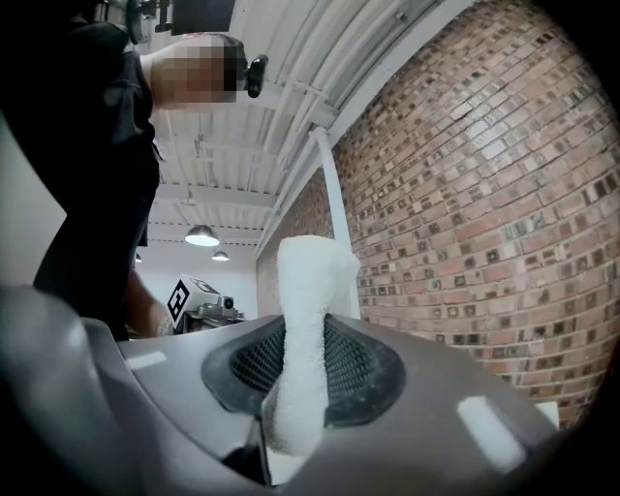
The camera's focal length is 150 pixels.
### Of point column 265, row 354 and point column 216, row 310, which sits deeper in the scene? Reply in plain English.
Of point column 265, row 354 and point column 216, row 310, the one farther from the camera is point column 216, row 310.

### 6000 mm — is point column 255, row 223 closer than that to the camera?
Yes

### How do point column 396, row 194 and point column 307, row 324 compare, which is closer to the camera? Reply in plain English.
Out of point column 396, row 194 and point column 307, row 324, closest to the camera is point column 307, row 324.

### I need to know: is point column 366, row 216 nearer the camera than point column 296, row 263 is?
No

